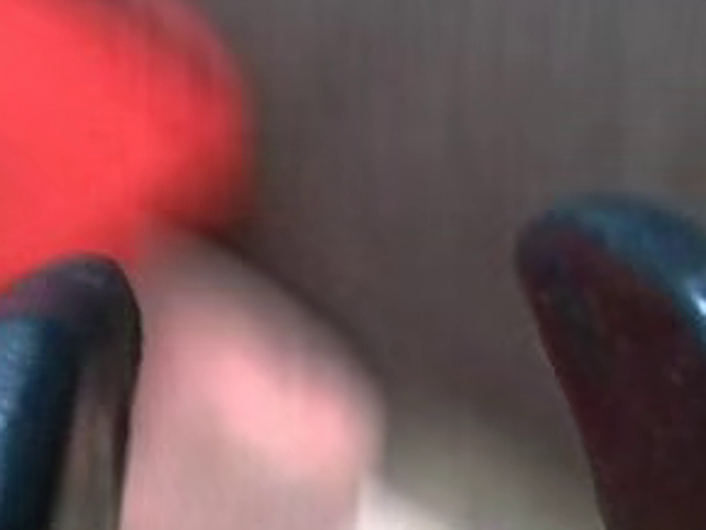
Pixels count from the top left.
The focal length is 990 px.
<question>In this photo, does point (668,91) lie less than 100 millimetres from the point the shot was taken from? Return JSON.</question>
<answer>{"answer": false}</answer>
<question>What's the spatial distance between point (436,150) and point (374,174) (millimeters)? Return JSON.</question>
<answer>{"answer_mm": 19}</answer>
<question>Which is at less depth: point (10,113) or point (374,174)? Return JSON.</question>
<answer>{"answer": "point (10,113)"}</answer>
